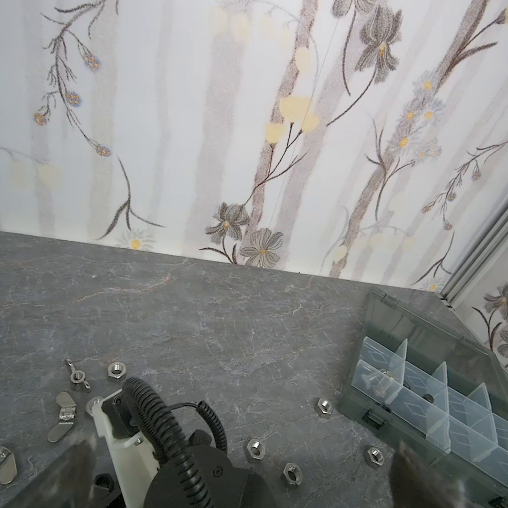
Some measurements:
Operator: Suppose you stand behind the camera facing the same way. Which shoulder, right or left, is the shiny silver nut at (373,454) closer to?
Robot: Right
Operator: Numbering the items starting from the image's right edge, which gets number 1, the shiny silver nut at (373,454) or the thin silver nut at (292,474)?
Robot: The shiny silver nut
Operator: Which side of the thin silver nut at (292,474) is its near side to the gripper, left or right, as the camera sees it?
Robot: Left
